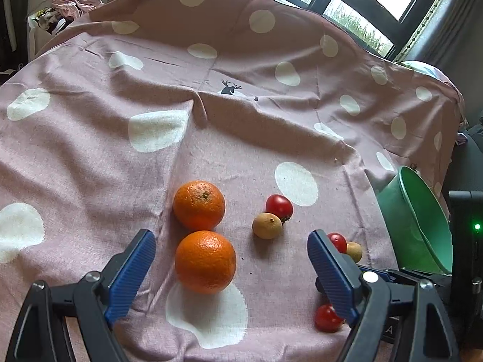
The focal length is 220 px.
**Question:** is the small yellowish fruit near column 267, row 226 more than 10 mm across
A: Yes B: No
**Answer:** A: Yes

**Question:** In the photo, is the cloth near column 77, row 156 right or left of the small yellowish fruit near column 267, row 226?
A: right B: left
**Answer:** B: left

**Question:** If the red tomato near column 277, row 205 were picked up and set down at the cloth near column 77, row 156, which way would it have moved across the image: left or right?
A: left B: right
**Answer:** A: left

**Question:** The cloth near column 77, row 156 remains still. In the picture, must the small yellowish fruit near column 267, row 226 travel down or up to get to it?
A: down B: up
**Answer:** B: up

